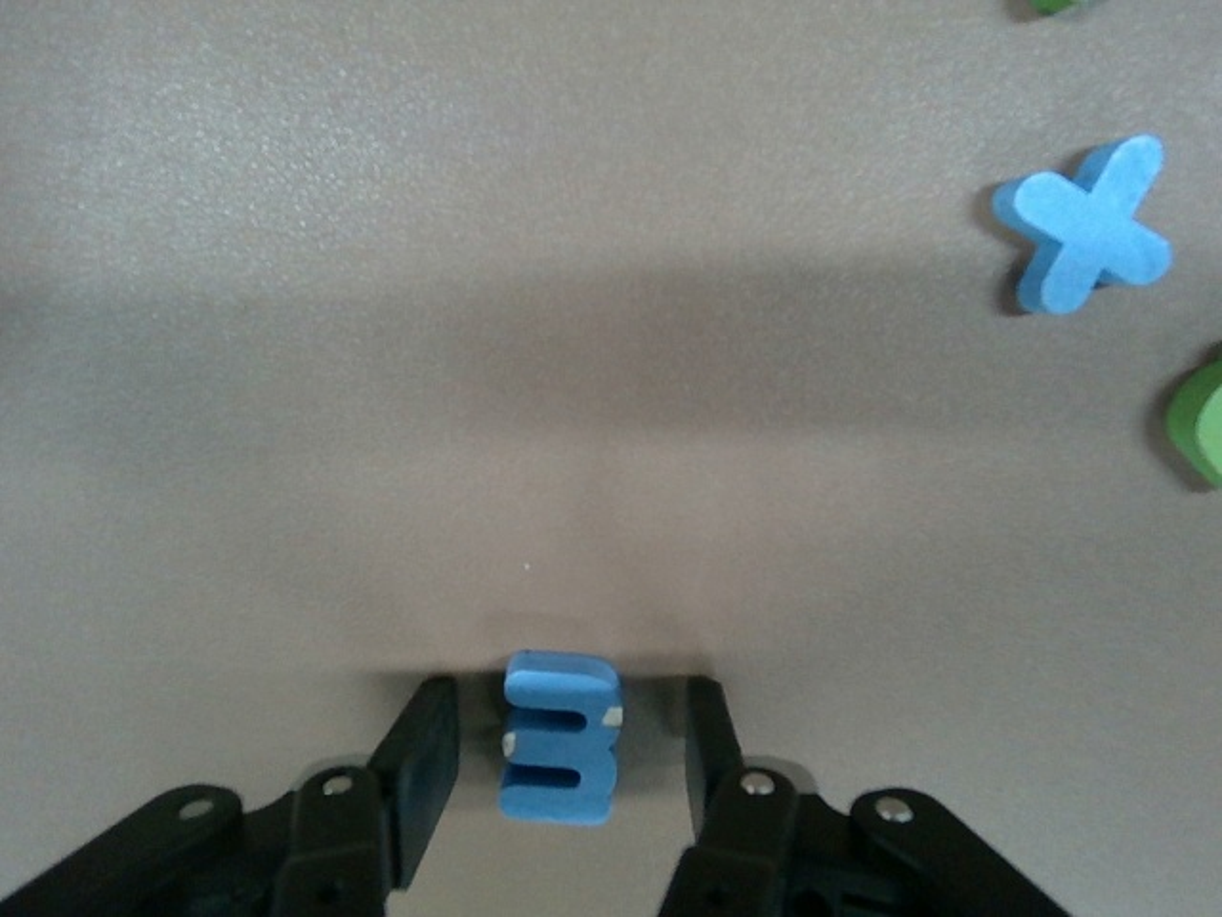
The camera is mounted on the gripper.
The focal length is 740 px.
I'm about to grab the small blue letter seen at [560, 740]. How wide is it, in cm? 2.3 centimeters
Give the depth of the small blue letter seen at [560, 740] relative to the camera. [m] 0.150 meters
